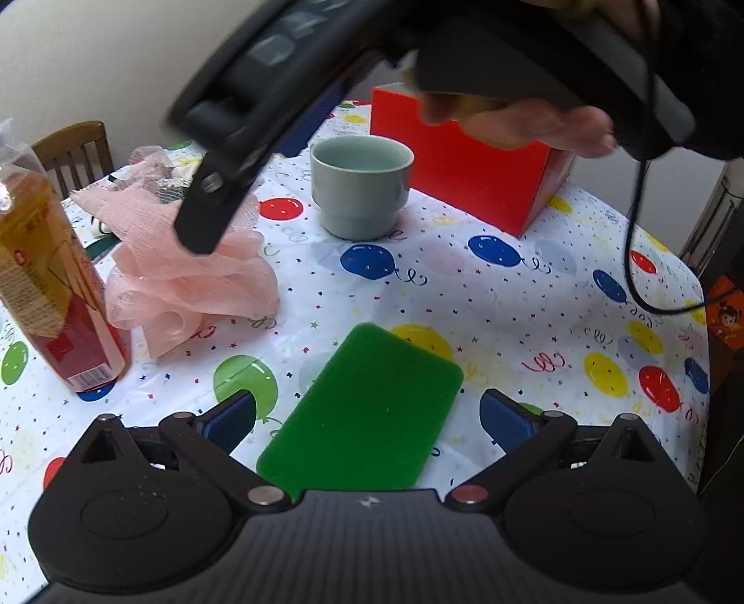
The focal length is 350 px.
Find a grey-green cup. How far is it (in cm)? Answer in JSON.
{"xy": [361, 186], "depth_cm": 25.5}
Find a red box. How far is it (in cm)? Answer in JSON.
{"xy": [470, 172], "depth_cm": 32.2}
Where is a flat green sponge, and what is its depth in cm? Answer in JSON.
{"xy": [368, 414], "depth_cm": 16.4}
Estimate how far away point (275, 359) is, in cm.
21.7
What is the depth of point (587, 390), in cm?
21.2
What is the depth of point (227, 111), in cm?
7.3
